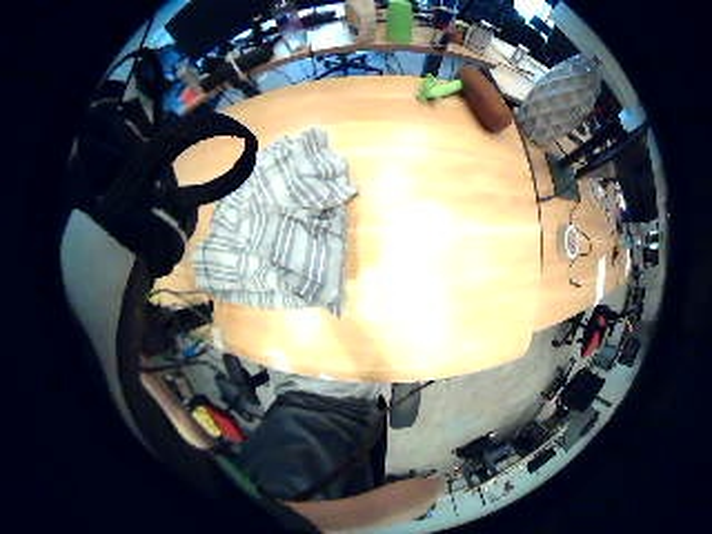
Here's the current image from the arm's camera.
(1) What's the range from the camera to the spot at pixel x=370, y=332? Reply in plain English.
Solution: Around 31.8 cm.
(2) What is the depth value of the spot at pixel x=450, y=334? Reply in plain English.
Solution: I'd say 30.9 cm.
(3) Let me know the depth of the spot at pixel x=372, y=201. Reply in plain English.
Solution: It's roughly 36.7 cm from the lens.
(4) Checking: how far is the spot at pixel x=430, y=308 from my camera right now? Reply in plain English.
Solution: It's 31.7 cm away.
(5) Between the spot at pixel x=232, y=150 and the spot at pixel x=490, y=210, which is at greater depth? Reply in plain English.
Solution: The spot at pixel x=232, y=150 is further away.
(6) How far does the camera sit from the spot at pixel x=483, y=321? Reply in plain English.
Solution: Approximately 30.7 cm.
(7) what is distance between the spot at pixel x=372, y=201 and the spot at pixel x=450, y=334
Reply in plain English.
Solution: I'd say 33.4 cm.
